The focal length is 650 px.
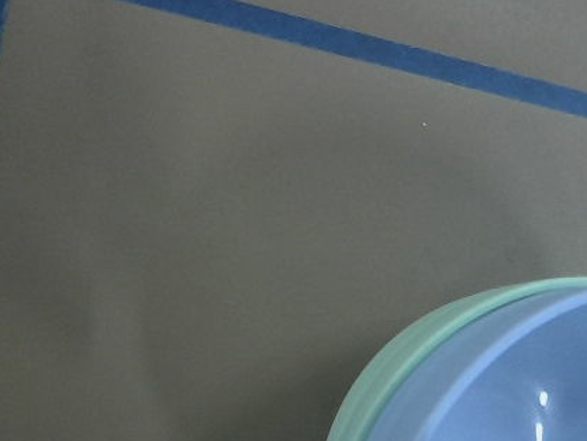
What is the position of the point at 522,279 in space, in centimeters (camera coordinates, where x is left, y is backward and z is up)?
(-9.0, -25.5, -2.3)

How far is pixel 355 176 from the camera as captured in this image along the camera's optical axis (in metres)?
0.241

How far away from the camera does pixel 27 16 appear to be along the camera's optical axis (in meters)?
0.219

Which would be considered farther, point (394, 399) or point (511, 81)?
point (511, 81)

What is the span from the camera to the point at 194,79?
22.9cm

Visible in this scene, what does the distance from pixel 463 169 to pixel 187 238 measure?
107 mm

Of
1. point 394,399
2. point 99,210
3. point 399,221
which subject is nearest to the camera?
point 394,399

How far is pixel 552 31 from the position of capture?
0.832 ft

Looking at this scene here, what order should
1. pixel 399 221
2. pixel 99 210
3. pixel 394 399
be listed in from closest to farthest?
pixel 394 399, pixel 99 210, pixel 399 221

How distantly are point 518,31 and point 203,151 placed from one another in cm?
12.8

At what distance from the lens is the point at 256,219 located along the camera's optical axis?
0.769 ft

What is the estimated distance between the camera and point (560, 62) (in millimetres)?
255

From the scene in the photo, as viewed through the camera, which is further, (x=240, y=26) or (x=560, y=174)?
(x=560, y=174)

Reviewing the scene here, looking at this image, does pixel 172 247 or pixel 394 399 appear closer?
pixel 394 399

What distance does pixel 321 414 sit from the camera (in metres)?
0.241

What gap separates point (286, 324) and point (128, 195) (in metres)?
0.072

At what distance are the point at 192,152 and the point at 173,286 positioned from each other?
0.047 m

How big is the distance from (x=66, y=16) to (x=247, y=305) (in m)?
0.115

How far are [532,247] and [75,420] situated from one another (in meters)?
0.182

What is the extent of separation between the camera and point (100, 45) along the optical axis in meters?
0.223

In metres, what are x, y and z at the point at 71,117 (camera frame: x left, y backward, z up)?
(0.074, -0.222, 0.034)

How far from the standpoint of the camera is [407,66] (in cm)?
24.3

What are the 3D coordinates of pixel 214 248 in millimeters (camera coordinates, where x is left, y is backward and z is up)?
(28, -232, -10)
